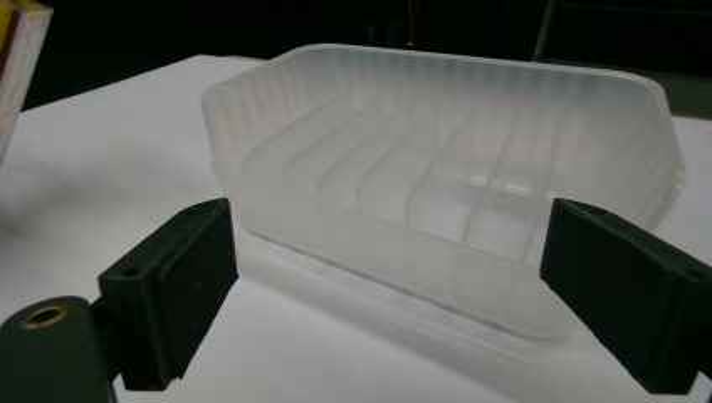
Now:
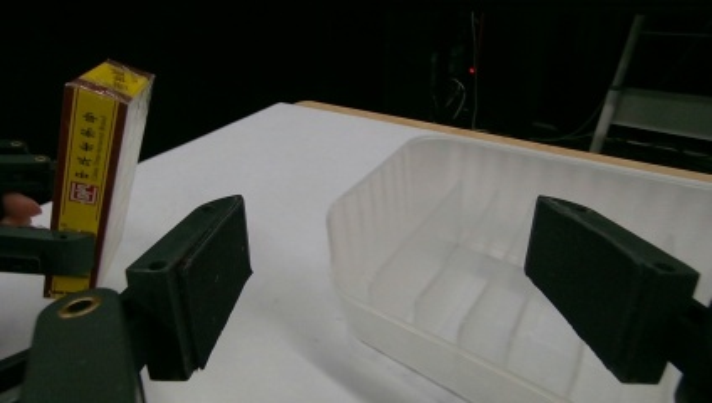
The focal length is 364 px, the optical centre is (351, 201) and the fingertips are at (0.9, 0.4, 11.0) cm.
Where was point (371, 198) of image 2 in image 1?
[255, 93]
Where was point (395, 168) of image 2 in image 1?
[282, 72]
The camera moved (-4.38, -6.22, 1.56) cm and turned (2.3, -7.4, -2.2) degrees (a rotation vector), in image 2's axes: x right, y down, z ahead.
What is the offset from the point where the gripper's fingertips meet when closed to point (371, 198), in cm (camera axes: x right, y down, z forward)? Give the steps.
In image 1: (255, 93)
Lens distortion: small
Corrected for the turn = (255, 93) rotated by (-2.3, 7.4, 2.2) degrees = (308, 109)
Parallax in y = 109 − 198 = -89 px
Pixels from centre = 109 − 201 = -92 px
Depth = (focal length × move down − pixels from centre × move ahead) / parallax = (364 × (-6.22) − (-92) × 1.56) / (-89) = (-2264.08 − (-143.52)) / (-89) = -2120.56 / (-89) = 23.8 cm
Right of the camera = (x − centre x) × depth / focal length = (371 − 351) × 23.8 / 364 = 1.3 cm
Down from the camera = (y − centre y) × depth / focal length = (198 − 201) × 23.8 / 364 = -0.2 cm
From the fingertips = (right, down, depth) − fingertips = (1.3, -0.2, 23.8) − (0.9, 0.4, 11.0) = (0.4, -0.6, 12.8) cm
Between the fingers? no
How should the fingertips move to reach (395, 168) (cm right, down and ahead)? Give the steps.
In image 1: (282, 72)
Lens distortion: small
Corrected for the turn = (282, 72) rotated by (-2.3, 7.4, 2.2) degrees = (335, 88)
Parallax in y = 88 − 168 = -80 px
Pixels from centre = 88 − 201 = -113 px
Depth = (focal length × move down − pixels from centre × move ahead) / parallax = (364 × (-6.22) − (-113) × 1.56) / (-80) = (-2264.08 − (-176.28)) / (-80) = -2087.8 / (-80) = 26.1 cm
Right of the camera = (x − centre x) × depth / focal length = (395 − 351) × 26.1 / 364 = 3.2 cm
Down from the camera = (y − centre y) × depth / focal length = (168 − 201) × 26.1 / 364 = -2.4 cm
From the fingertips = (right, down, depth) − fingertips = (3.2, -2.4, 26.1) − (0.9, 0.4, 11.0) = (2.3, -2.8, 15.1) cm
Between the fingers? no
